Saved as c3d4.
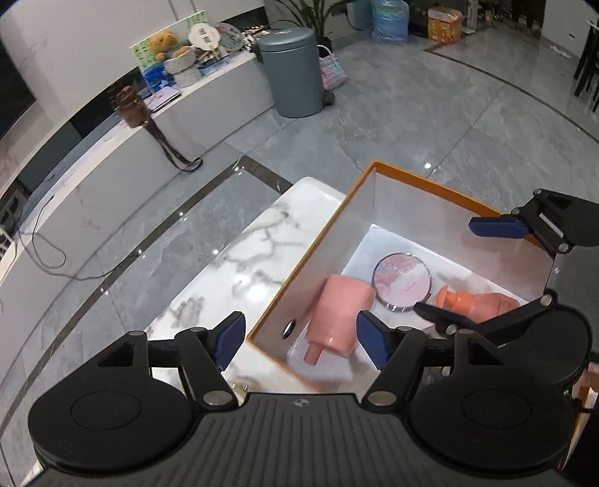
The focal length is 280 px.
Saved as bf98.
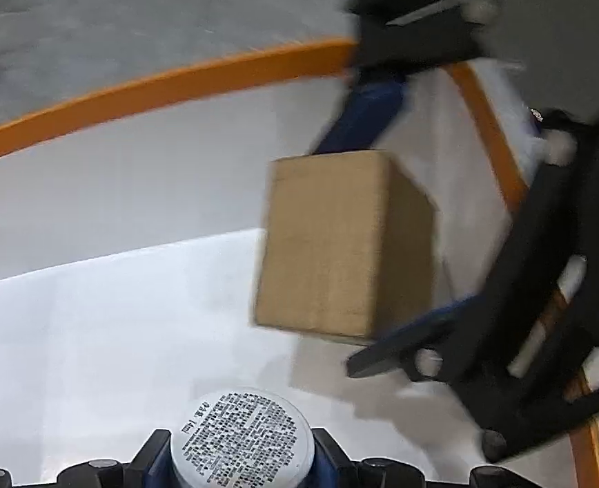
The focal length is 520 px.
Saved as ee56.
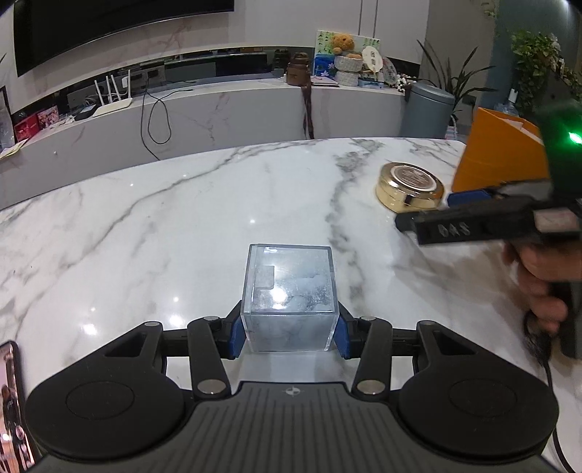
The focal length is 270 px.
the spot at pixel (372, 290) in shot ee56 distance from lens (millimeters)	190
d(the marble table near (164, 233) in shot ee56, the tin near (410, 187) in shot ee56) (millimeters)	235
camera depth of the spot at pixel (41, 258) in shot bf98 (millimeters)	272
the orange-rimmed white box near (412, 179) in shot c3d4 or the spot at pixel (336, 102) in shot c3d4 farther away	spot at pixel (336, 102) in shot c3d4
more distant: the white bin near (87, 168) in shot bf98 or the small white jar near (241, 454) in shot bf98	white bin
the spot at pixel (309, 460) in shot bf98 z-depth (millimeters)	116
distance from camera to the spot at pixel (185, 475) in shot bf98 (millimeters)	110
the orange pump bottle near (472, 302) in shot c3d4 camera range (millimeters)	250
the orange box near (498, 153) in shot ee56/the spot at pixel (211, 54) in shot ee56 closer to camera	orange box near (498, 153) in shot ee56
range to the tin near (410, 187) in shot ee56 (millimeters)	245
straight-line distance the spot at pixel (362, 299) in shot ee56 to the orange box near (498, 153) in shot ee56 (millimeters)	225
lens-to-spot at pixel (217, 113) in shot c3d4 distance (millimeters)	1090
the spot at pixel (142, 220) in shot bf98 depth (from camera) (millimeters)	262
